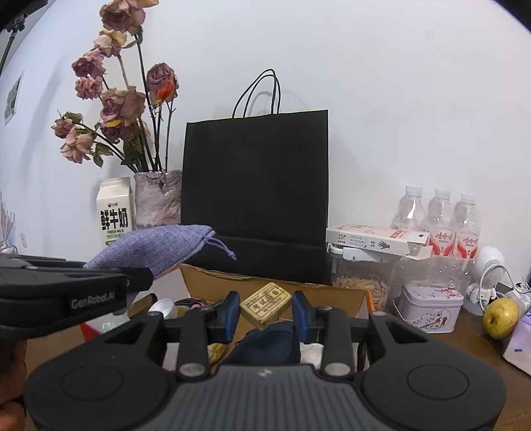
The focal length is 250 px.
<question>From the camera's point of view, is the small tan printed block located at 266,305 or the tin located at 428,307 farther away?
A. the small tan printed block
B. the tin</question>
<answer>B. the tin</answer>
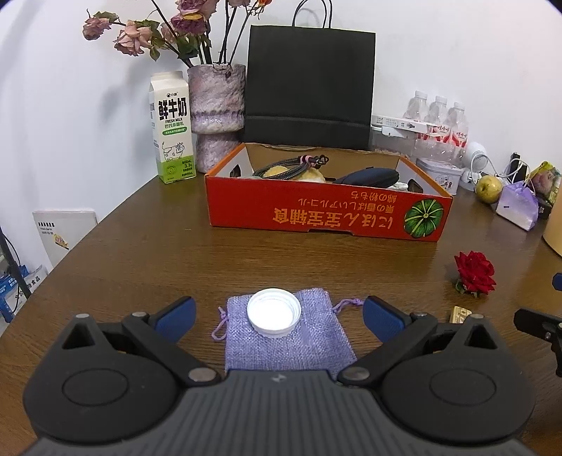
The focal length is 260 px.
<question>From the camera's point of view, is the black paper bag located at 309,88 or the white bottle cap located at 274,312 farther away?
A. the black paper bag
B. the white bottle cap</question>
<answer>A. the black paper bag</answer>
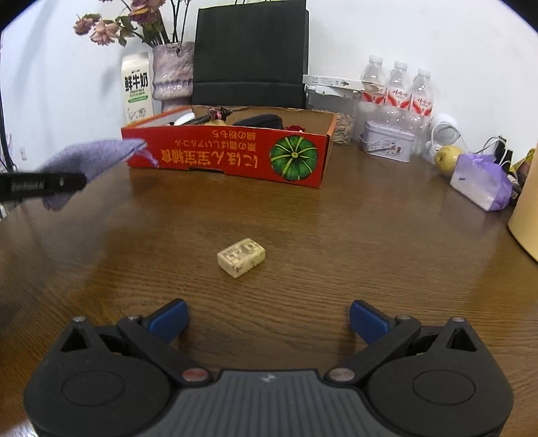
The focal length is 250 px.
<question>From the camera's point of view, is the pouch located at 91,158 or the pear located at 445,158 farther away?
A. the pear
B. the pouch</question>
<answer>A. the pear</answer>
